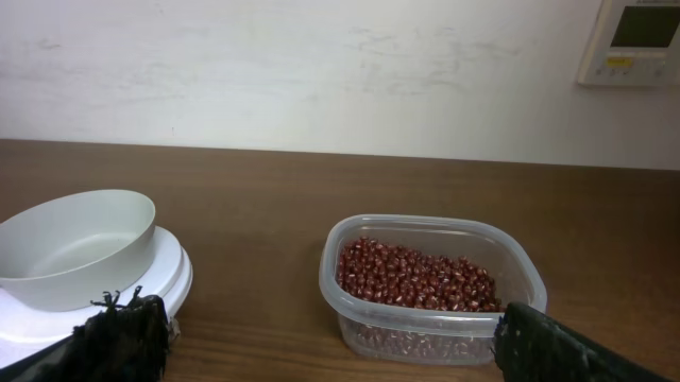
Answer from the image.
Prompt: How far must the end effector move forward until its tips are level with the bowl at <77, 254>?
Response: 18.6 centimetres

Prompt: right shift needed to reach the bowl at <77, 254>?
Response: No

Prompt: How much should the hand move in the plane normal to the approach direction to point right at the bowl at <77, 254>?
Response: 23.8 centimetres to the left and 11.1 centimetres down

